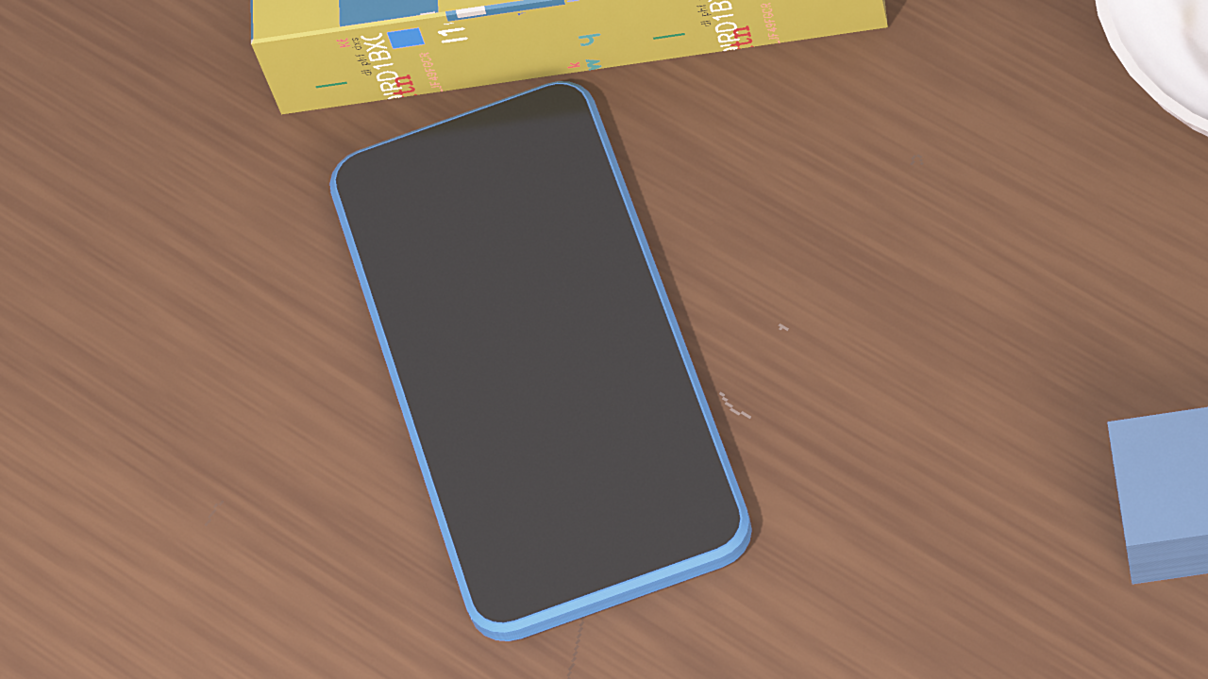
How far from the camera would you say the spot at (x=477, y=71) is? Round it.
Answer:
Around 1.15 meters.
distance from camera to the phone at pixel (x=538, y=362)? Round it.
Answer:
Around 1.10 meters.
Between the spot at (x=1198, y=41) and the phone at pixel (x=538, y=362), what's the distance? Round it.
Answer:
Around 0.19 meters.
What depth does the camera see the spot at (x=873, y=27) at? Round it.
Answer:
Around 1.15 meters.
